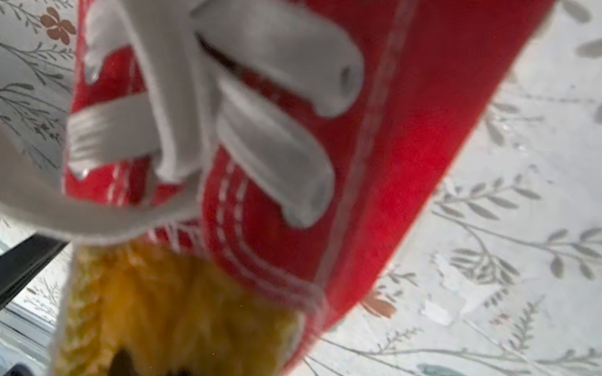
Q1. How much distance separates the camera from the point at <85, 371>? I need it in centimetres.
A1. 7.7 cm

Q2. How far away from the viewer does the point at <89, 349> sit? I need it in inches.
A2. 3.0 in

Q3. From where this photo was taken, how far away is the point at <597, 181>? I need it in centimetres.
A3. 14.4 cm

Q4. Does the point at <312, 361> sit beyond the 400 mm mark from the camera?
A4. no

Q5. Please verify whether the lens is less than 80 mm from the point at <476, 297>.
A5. no

